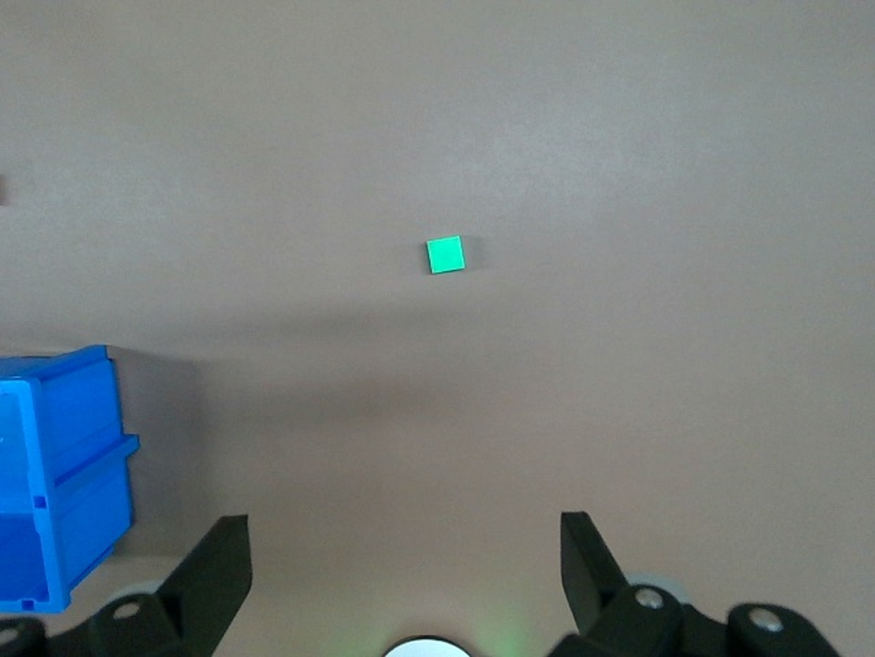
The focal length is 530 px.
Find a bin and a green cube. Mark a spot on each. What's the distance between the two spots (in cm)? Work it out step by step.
Bin: at (62, 472), depth ≈ 54.9 cm
Green cube: at (445, 255), depth ≈ 57.4 cm
Difference across the image ≈ 46.3 cm
Depth difference = 57.4 − 54.9 = 2.5 cm
Distance = √(difference across the image² + depth difference²) = √(46.3² + 2.5²) = 46.4 cm
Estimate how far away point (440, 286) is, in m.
0.60
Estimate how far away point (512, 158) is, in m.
0.57
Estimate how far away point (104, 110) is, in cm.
57.9
